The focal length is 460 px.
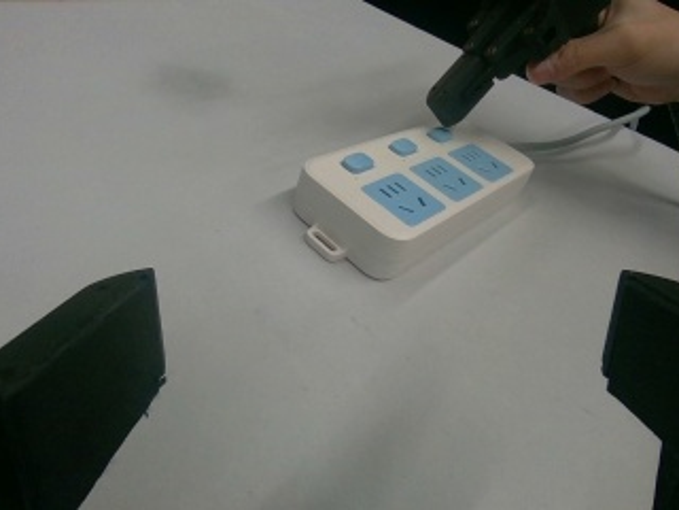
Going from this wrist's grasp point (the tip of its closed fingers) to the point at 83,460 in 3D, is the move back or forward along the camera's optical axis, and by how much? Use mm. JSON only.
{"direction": "back", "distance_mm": 48}

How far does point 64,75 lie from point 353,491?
302 mm

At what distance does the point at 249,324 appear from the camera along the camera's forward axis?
19.3 centimetres

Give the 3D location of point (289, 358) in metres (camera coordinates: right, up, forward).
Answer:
(-0.020, -0.041, 0.186)

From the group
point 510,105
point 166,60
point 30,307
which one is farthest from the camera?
point 510,105

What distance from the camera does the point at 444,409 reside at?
0.19 metres

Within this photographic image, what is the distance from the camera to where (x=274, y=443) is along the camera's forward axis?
6.27 inches

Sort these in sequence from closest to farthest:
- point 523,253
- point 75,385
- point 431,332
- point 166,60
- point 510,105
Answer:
point 75,385, point 431,332, point 523,253, point 166,60, point 510,105

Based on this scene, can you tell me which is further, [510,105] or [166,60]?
[510,105]

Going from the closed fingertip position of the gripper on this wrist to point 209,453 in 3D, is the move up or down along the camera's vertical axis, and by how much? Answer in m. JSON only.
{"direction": "down", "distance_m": 0.058}

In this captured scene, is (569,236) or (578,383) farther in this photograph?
(569,236)

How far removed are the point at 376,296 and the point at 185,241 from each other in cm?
9.5

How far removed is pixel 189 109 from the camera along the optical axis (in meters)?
0.30

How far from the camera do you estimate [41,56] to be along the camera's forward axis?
30.4cm

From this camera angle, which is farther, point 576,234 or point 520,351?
point 576,234

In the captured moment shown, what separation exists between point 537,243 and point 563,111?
0.28 metres

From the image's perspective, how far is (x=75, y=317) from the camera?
2.71 inches

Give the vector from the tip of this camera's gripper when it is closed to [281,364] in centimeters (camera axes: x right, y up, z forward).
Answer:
(-3.3, -3.6, 6.9)

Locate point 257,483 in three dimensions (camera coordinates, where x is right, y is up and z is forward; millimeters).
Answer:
(-26, -74, 148)

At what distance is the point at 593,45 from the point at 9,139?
13.31 inches

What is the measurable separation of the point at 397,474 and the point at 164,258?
0.13 metres

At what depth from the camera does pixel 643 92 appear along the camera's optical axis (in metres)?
0.32

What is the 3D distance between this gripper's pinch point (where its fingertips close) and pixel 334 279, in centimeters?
11.2

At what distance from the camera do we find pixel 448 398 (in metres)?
0.19

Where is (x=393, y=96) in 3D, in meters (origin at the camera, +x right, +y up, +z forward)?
(0.048, 0.141, 0.409)

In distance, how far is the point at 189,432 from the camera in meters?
0.15

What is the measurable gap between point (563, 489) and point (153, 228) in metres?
0.21
